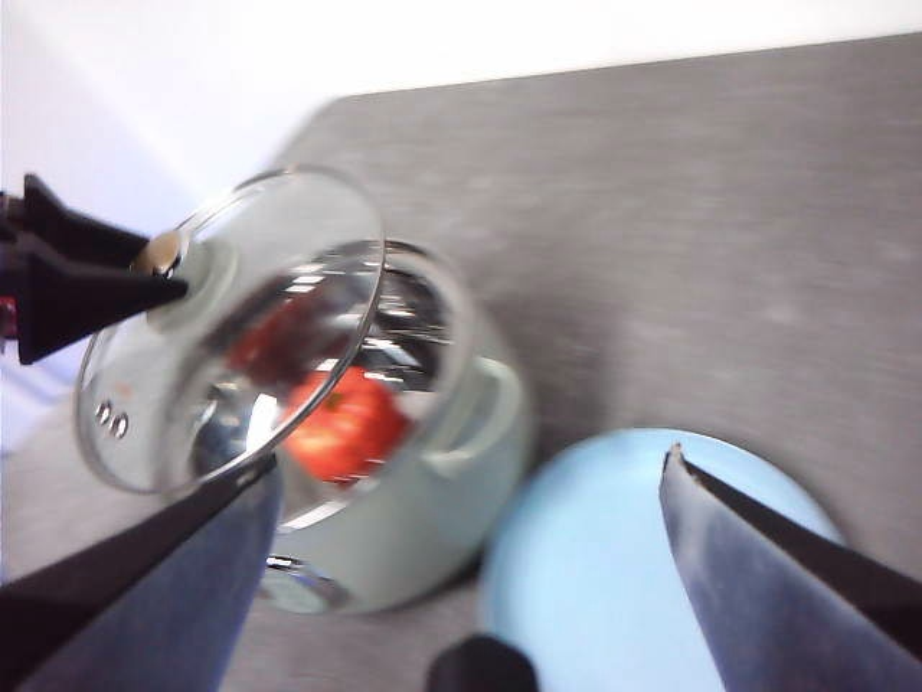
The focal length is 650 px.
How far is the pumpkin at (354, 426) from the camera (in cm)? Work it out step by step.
Physical span ≈ 7.7 cm
Edge pixels: (313, 475), (388, 387)
Apparent span = √((388 - 313)² + (475 - 387)²) = 116 px
Depth = focal length × physical span / apparent span = 650 × 7.7 / 116 = 43.1 cm
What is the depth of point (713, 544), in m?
0.106
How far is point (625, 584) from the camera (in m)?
0.391
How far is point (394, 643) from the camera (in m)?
0.432
